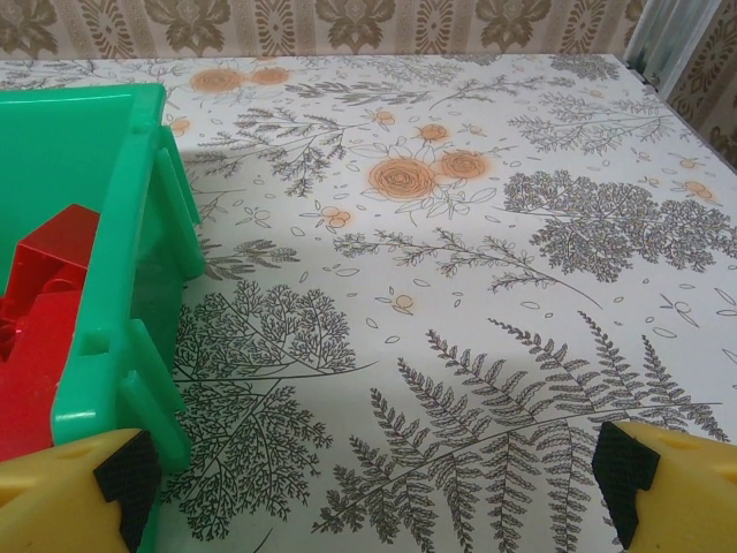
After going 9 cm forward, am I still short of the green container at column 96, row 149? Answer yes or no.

yes

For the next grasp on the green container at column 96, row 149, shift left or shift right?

left

